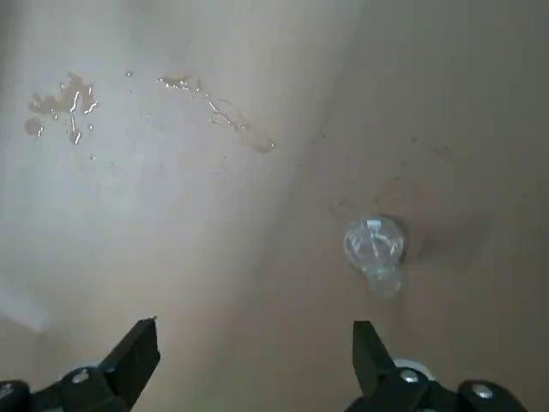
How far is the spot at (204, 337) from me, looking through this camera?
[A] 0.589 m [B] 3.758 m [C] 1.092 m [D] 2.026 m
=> A
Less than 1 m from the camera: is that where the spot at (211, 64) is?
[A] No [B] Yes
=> B
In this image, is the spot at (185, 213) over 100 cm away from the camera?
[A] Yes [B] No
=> B
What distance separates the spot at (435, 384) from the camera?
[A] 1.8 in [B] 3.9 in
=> B
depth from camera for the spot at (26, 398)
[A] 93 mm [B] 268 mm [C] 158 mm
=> A
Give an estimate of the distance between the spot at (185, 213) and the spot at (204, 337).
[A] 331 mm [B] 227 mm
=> B
